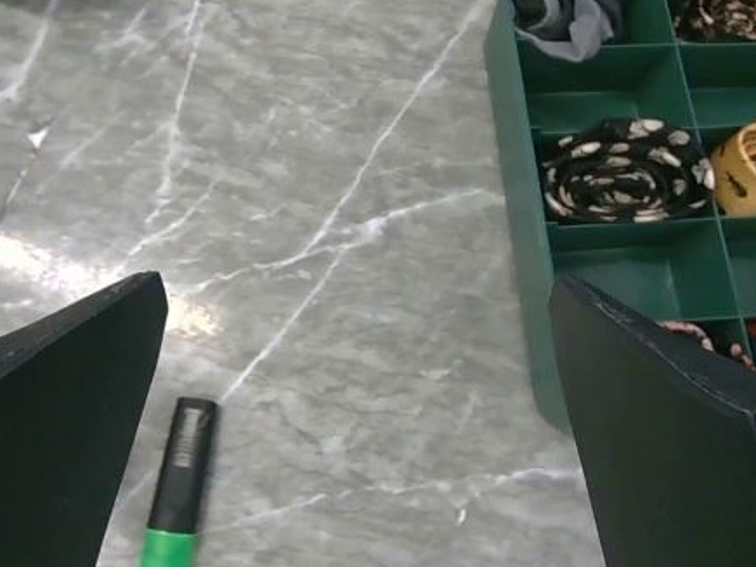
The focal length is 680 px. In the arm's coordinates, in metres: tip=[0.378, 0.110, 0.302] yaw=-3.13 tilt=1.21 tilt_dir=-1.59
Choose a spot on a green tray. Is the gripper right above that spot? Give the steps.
Green tray: at (517, 195)
Going straight down, the gripper lands at: (338, 389)
Offset right in the picture ≈ 0.109 m
Offset up in the picture ≈ 0.116 m
Picture right, in the arm's axes = (cos(yaw), sin(yaw)) = (cos(-3.13), sin(-3.13)) = (-1.000, -0.012)
Picture up, in the arm's axes = (-sin(yaw), cos(yaw)) = (0.012, -1.000)
Move = offset right × picture right + offset up × picture up = 0.109 × (-1.000, -0.012) + 0.116 × (0.012, -1.000) = (-0.108, -0.117) m
New position = tip + move = (0.378, 0.110) + (-0.108, -0.117) = (0.270, -0.007) m
Distance to move = √((-0.108)² + (-0.117)²) = 0.159 m
Lined up (within 0.02 m)? 0.159 ≥ 0.02, so no
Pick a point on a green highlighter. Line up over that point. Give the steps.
Green highlighter: at (177, 488)
Going straight down, the gripper lands at: (338, 389)
Offset right in the picture ≈ -0.090 m
Offset up in the picture ≈ -0.057 m
Picture right, in the arm's axes = (cos(yaw), sin(yaw)) = (cos(-3.13), sin(-3.13)) = (-1.000, -0.012)
Picture up, in the arm's axes = (-sin(yaw), cos(yaw)) = (0.012, -1.000)
Move = offset right × picture right + offset up × picture up = -0.090 × (-1.000, -0.012) + (-0.057) × (0.012, -1.000) = (0.089, 0.058) m
New position = tip + move = (0.378, 0.110) + (0.089, 0.058) = (0.467, 0.168) m
Distance to move = √(0.089² + 0.058²) = 0.106 m
Lined up before moving (within 0.02 m)? 0.106 ≥ 0.02, so no
